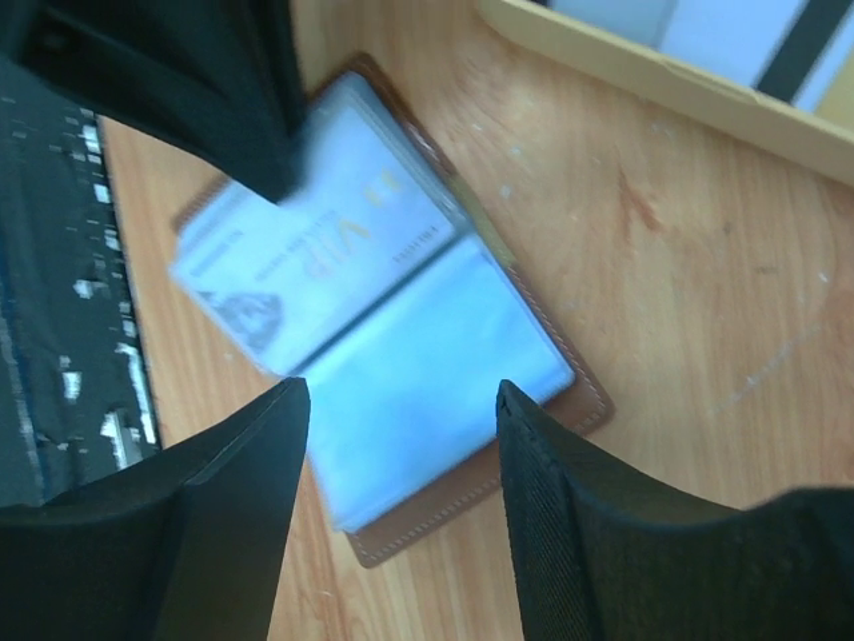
- which way to nudge the arm for the card holder located at x=579, y=406, left or right
a: right
b: left
- a
- How far ahead, along the approach direction, is the card holder located at x=579, y=406 from the gripper fingers?
a: 0.016m
b: 0.027m
c: 0.045m
d: 0.076m
- b
